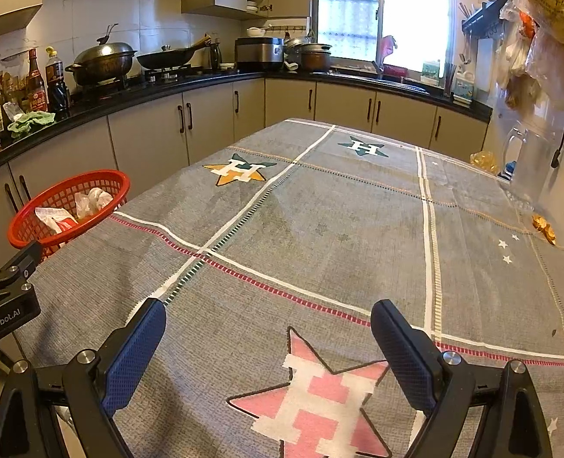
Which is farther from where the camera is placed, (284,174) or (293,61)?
(293,61)

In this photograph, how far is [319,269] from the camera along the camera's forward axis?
230mm

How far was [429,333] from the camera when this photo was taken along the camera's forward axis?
0.576ft

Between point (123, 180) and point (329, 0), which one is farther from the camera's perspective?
point (329, 0)

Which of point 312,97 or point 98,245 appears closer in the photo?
point 98,245

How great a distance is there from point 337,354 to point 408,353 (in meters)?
0.099

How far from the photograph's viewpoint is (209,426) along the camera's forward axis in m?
0.116

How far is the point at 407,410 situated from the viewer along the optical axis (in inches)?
4.97

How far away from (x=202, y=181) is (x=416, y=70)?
2.040 metres

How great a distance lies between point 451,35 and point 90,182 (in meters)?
2.289

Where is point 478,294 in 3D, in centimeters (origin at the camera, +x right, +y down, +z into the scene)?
(19.6, 6.5, 20.6)

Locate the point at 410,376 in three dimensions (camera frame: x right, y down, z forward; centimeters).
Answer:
(4.3, 4.8, 7.0)

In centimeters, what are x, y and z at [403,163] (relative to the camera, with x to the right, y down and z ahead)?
(23.3, -12.4, 46.0)

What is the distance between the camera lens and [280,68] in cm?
164.3

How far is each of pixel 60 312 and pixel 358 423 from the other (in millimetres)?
239

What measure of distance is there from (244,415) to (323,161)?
384mm

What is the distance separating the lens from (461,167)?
0.488m

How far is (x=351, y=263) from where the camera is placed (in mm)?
237

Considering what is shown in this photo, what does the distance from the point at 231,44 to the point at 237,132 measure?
106.0 cm

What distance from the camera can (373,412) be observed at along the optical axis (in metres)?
0.128

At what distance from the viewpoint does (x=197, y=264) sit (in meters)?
0.222

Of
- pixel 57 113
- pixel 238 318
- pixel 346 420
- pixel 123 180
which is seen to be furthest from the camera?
pixel 57 113

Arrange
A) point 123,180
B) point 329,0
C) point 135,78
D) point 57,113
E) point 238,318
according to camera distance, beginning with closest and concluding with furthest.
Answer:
point 238,318 → point 123,180 → point 57,113 → point 135,78 → point 329,0
